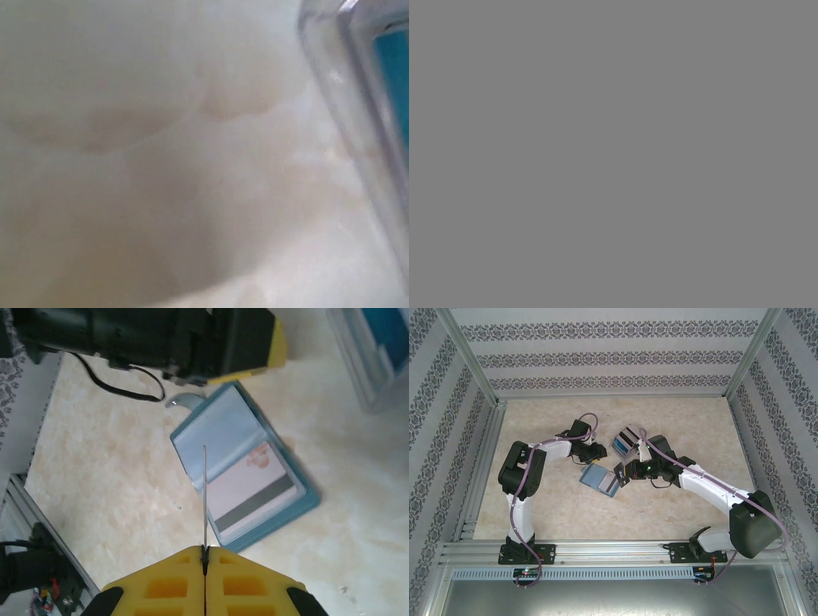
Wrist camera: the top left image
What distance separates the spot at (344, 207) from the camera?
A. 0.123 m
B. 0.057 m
A.
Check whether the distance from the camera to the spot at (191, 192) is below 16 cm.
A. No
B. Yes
B.
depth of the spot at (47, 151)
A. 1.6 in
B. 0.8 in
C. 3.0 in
C.
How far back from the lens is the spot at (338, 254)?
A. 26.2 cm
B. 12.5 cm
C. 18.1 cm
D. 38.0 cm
B.
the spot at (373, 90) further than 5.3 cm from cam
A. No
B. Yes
B.
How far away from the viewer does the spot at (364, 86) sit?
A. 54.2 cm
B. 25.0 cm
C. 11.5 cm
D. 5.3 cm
C.
